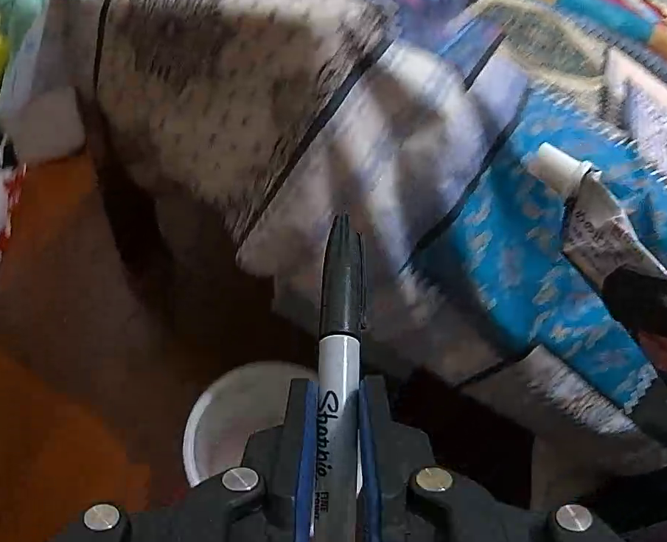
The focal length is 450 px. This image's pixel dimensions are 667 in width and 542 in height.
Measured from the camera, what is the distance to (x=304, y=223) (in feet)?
1.003

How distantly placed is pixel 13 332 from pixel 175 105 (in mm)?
510

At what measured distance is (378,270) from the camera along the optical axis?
0.324 metres

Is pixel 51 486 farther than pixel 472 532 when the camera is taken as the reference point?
Yes

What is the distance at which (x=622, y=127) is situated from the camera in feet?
1.182

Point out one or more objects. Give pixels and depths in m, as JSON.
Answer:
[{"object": "tube", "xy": [586, 206], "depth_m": 0.133}, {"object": "black Sharpie marker", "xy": [339, 364], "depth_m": 0.122}, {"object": "blue patterned cover", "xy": [523, 246], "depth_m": 0.310}, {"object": "white round container", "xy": [236, 416], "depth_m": 0.521}]

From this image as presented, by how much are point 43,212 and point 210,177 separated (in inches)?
21.76

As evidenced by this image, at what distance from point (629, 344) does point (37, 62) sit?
22.43 inches

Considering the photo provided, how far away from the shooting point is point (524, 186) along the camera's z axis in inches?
11.85

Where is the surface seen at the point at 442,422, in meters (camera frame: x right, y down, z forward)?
(0.167, 0.232, 0.653)

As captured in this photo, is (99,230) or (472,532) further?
(99,230)

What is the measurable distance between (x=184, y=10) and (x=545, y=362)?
37.2 centimetres

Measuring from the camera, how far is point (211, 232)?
746 mm

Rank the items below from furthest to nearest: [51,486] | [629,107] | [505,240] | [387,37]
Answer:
[51,486] > [629,107] > [505,240] > [387,37]

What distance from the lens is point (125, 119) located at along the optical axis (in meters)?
0.348

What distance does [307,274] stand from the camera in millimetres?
335

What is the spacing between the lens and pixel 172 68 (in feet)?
0.984

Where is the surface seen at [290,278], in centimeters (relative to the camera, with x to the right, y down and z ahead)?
(-3.2, 0.5, 34.3)
